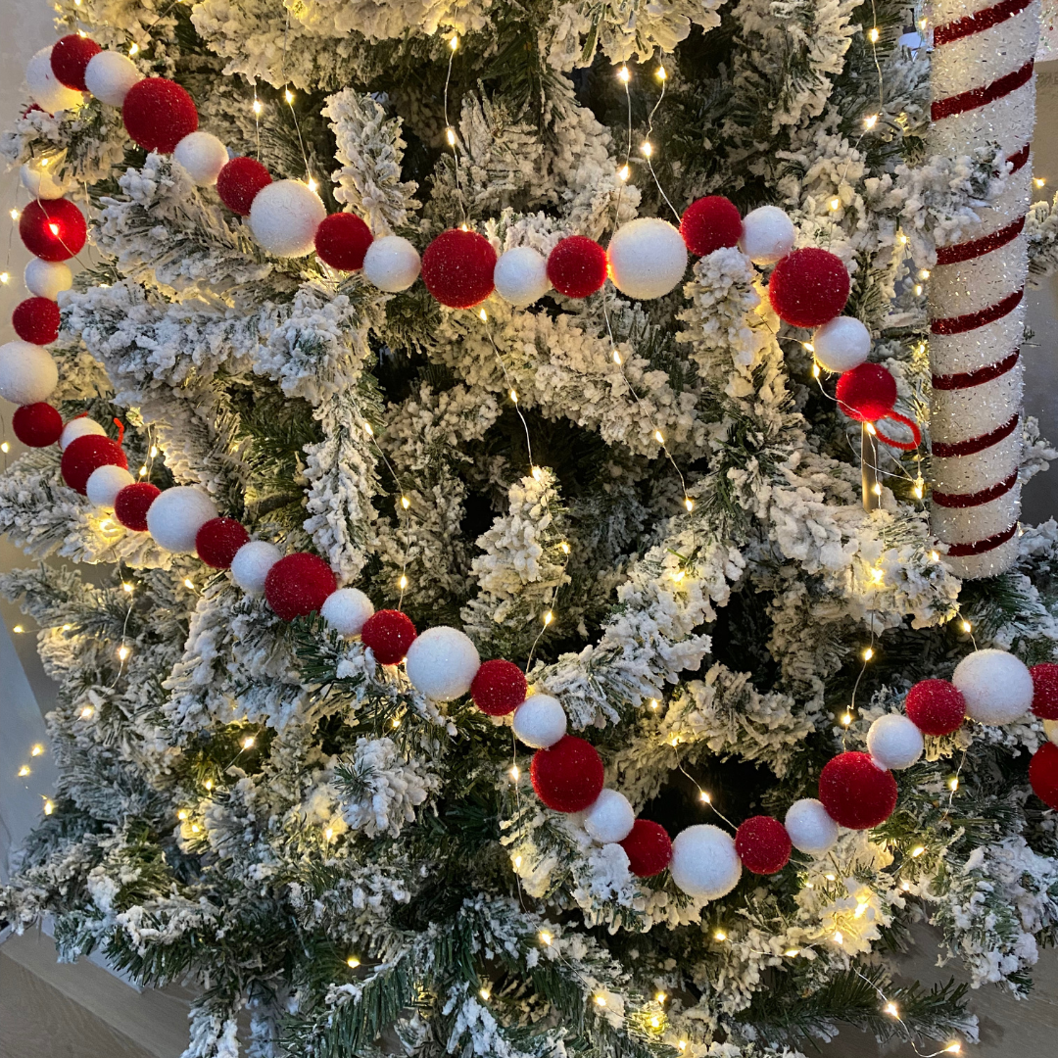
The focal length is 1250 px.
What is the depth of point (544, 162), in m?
0.669
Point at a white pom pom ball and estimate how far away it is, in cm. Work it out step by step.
Location: (647, 257)
Endpoints: (630, 296), (662, 220)
Span in the image = sqrt((662 - 630)**2 + (296 - 220)**2) = 82 px
Physical span ~ 3.9 cm
Depth = focal length * physical span / span in the image = 1250 * 3.9 / 82 = 59.5 cm
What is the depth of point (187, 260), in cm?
62.3
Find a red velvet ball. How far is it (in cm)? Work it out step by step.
Location: (857, 792)
Endpoints: (827, 764), (888, 818)
Span in the image = sqrt((888 - 827)**2 + (818 - 764)**2) = 81 px
Physical span ~ 4.1 cm
Depth = focal length * physical span / span in the image = 1250 * 4.1 / 81 = 63.3 cm
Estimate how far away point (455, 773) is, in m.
0.728
